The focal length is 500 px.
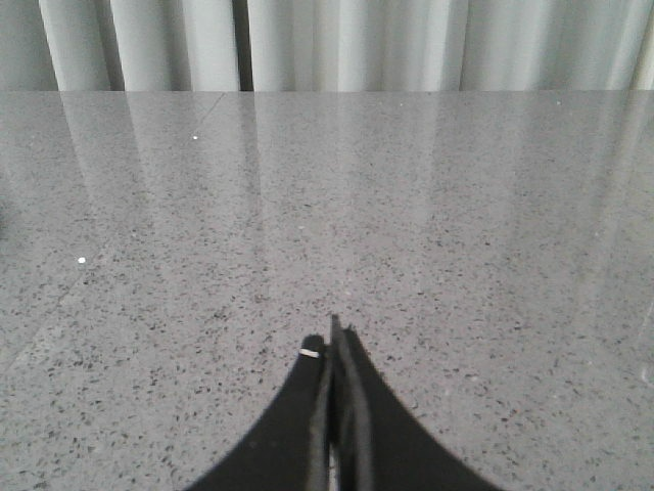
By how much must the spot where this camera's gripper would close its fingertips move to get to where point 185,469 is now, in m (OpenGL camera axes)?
(-0.051, -0.049, -0.059)

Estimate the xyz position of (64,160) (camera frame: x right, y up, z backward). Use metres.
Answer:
(-0.226, 0.064, -0.442)

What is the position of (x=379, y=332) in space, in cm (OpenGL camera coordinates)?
(2.6, -4.7, -23.8)

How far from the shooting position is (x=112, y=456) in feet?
0.589

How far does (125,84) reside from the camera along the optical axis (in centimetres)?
68.1

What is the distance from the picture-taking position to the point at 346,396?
0.280 feet

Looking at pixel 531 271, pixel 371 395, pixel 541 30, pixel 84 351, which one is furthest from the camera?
pixel 541 30

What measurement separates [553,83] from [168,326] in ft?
2.150

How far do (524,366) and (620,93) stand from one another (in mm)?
576

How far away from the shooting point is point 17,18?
0.667m

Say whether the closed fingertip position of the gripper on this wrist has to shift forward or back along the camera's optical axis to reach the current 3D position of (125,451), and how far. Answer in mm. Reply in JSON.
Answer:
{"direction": "forward", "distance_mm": 65}

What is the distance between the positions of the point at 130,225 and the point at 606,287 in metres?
0.287

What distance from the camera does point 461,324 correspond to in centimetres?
24.3

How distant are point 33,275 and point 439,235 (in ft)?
0.786

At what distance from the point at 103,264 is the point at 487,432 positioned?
0.221m

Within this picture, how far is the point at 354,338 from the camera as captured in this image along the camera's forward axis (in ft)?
0.361

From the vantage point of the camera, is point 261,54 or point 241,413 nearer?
point 241,413

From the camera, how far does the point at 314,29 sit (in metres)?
0.665

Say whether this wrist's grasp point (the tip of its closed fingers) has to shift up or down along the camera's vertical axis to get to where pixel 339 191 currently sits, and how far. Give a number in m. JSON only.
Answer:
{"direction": "up", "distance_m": 0.064}

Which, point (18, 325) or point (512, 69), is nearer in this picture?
point (18, 325)

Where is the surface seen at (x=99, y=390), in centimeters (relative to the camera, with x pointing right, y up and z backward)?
(-9.2, -6.4, -20.7)

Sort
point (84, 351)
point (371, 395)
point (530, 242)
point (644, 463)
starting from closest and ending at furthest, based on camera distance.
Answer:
point (371, 395)
point (644, 463)
point (84, 351)
point (530, 242)

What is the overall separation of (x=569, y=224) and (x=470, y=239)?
0.073 meters

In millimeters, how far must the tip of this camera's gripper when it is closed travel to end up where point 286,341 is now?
120

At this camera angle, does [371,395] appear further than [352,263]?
No

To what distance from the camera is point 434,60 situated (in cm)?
66.8

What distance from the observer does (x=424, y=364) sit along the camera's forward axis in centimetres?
22.0
